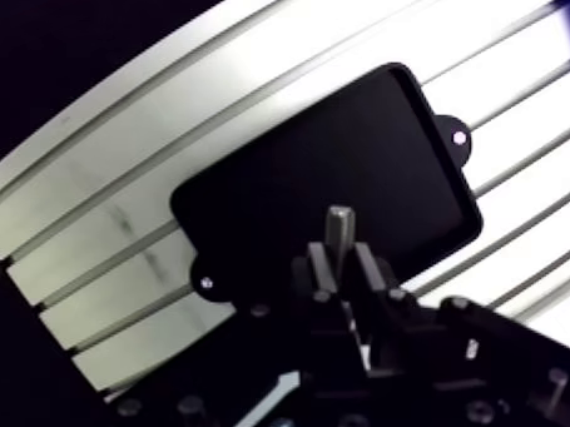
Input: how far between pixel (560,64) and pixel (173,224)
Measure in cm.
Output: Around 34.6 cm.
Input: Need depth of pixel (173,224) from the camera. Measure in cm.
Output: Around 37.1 cm.
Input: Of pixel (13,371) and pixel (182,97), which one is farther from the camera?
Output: Pixel (13,371).
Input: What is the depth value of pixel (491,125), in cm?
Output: Around 35.1 cm.
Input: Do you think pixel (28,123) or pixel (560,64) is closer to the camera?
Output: Pixel (560,64).
